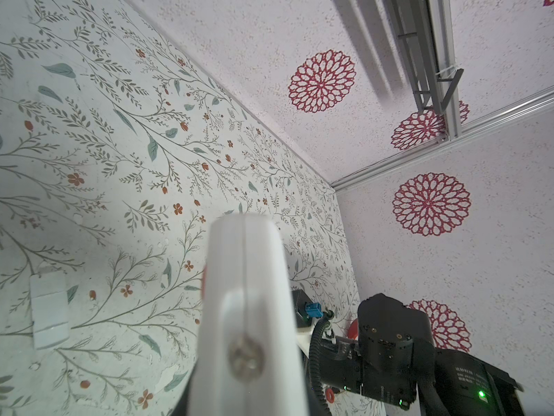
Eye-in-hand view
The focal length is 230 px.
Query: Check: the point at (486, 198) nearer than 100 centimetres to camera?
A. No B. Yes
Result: B
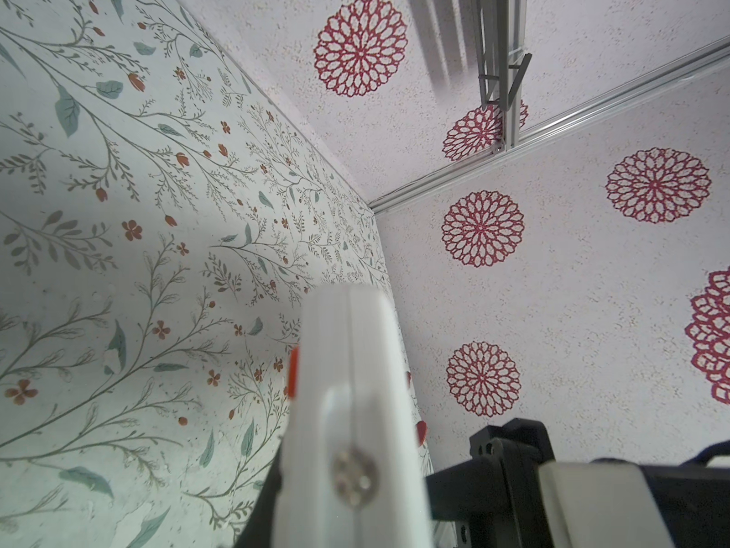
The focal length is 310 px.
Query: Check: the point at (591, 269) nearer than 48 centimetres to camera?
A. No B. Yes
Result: A
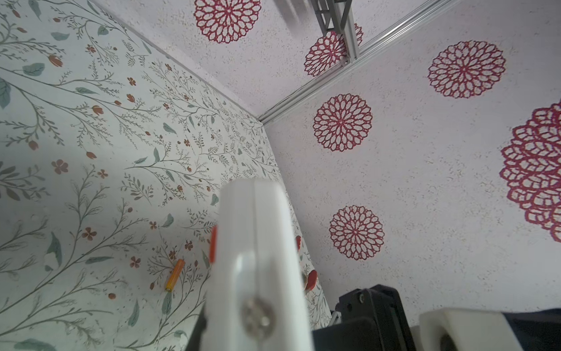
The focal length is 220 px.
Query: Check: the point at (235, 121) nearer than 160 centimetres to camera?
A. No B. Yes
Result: B
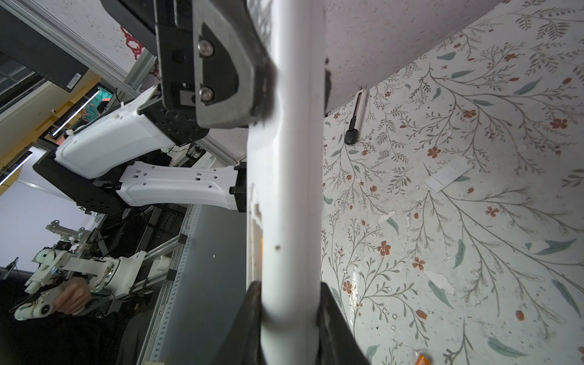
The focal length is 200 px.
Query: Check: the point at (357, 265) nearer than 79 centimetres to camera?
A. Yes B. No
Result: A
